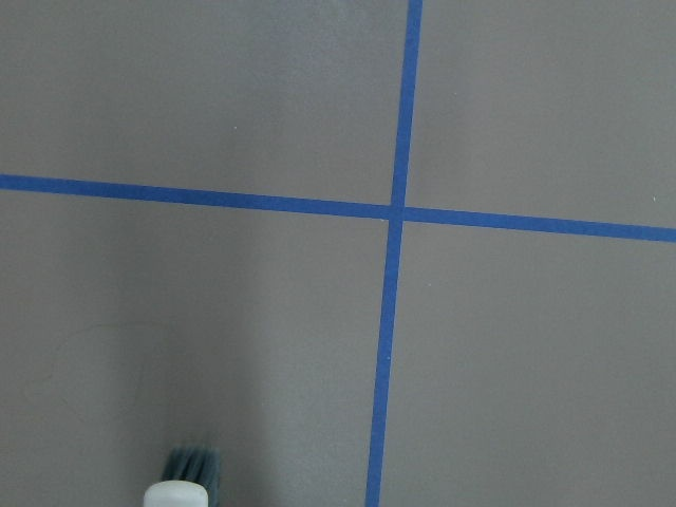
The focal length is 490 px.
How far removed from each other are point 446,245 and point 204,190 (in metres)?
0.17

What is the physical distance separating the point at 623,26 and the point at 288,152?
0.827ft

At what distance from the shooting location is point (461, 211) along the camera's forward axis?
34.3cm

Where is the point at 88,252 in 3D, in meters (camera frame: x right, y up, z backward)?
(-0.171, -0.001, -0.332)

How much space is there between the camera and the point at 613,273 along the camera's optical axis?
13.81 inches

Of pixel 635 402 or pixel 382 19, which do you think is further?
pixel 635 402

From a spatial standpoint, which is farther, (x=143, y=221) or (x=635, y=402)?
(x=635, y=402)

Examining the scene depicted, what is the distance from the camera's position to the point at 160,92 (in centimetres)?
32.9

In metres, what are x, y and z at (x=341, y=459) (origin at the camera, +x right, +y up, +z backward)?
(0.002, -0.148, -0.347)

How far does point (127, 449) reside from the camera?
0.34 m

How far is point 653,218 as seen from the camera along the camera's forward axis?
35.0 cm

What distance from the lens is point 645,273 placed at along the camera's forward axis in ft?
1.16

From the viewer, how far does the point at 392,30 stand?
335 millimetres

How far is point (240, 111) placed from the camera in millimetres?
332

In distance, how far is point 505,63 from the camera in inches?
13.38

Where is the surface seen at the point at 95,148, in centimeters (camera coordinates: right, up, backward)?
(-16.4, 7.0, -32.9)

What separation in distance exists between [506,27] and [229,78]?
194 mm

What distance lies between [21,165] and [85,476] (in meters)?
0.22

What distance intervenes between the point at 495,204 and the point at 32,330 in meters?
0.33

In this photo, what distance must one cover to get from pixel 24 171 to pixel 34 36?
0.09 m
